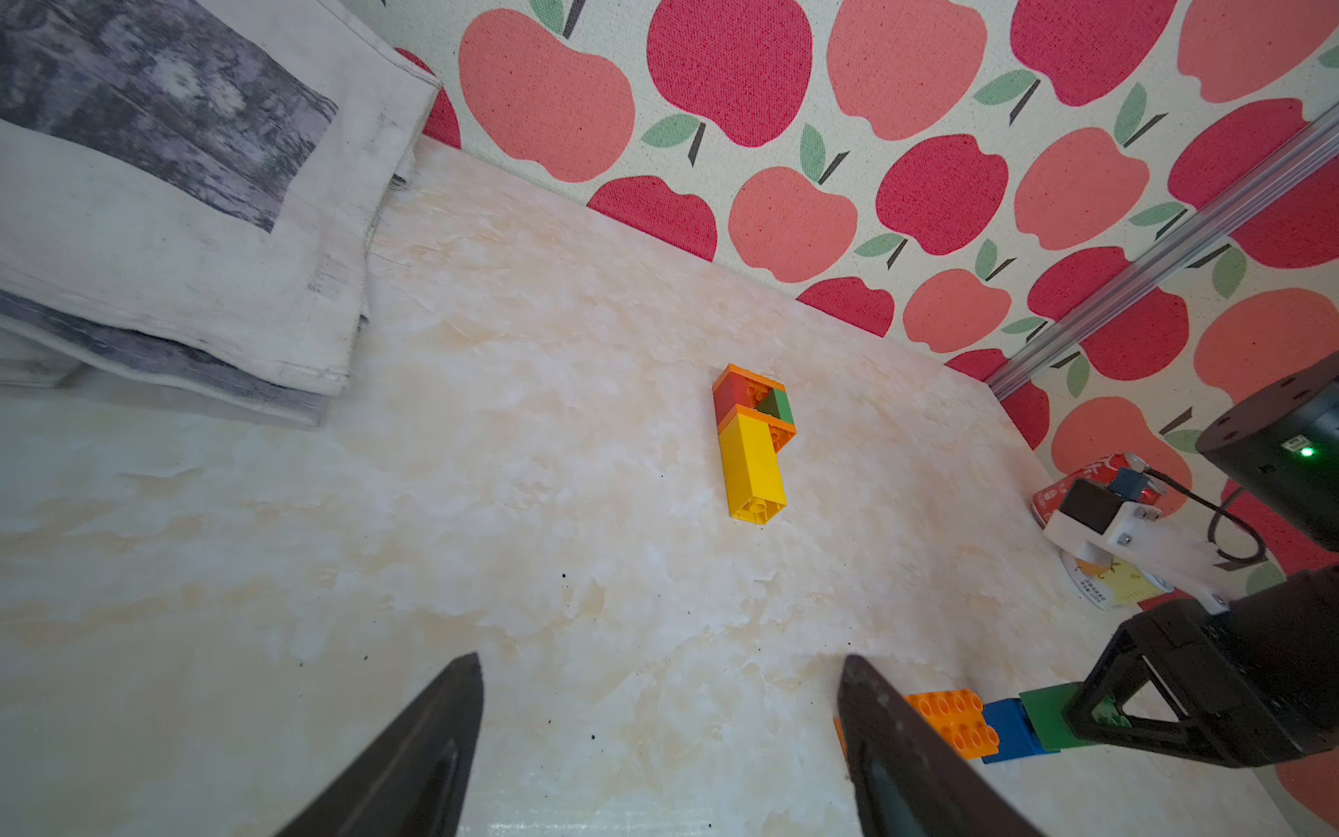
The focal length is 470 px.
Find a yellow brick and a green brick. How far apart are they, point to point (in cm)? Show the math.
Yellow brick: pixel (755, 492), depth ≈ 35.0 cm
Green brick: pixel (774, 405), depth ≈ 43.9 cm
Gap in the image plane ≈ 7.1 cm
Depth gap = 43.9 - 35.0 = 8.9 cm
Total distance = sqrt(gap in the image plane^2 + depth gap^2) = sqrt(7.1^2 + 8.9^2) = 11.4 cm
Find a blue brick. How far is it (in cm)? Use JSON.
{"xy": [1006, 716], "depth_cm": 32.3}
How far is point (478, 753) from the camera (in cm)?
21.1
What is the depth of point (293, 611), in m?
0.211
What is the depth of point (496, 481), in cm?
29.4
